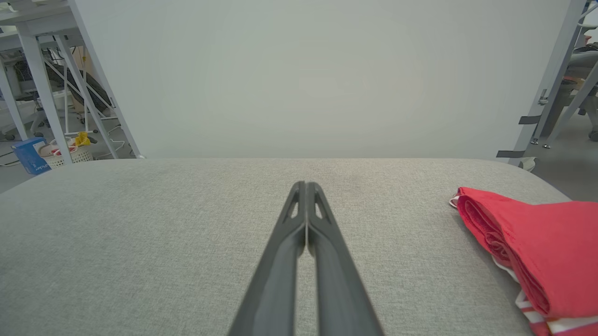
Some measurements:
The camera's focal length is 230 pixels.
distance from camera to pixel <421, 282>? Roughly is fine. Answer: 22 cm
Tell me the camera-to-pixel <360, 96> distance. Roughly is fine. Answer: 59 cm
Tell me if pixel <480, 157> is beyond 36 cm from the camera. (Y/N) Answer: Y
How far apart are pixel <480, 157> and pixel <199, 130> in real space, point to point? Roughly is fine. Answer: 83 cm
